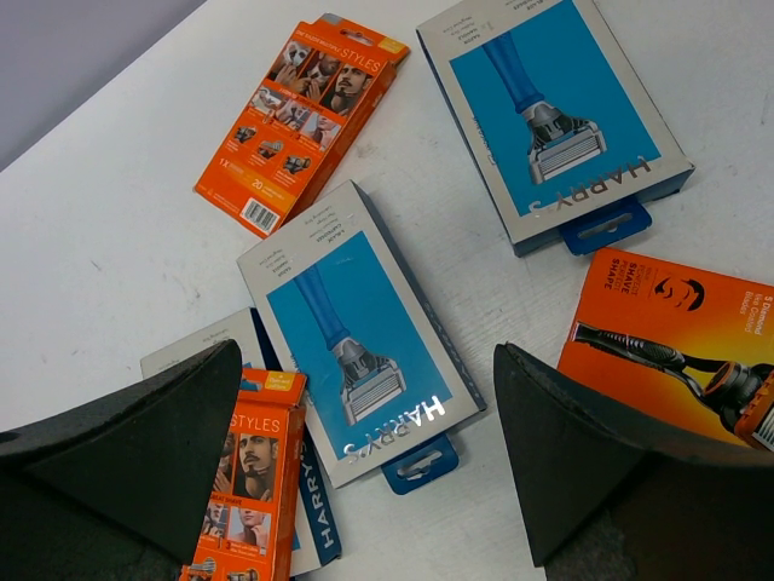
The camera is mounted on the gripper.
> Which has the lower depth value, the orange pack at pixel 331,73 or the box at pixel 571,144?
The box
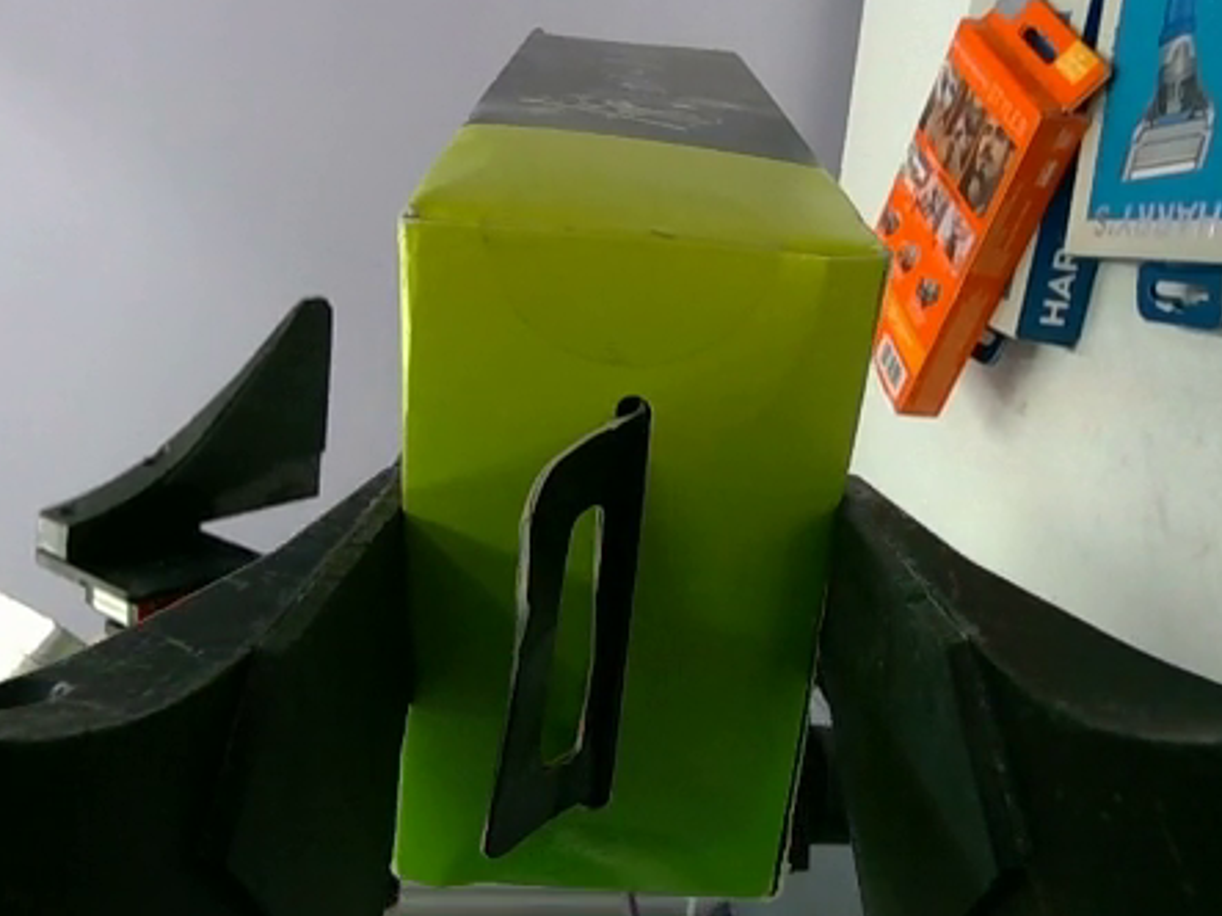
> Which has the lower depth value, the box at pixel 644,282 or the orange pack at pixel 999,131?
The box
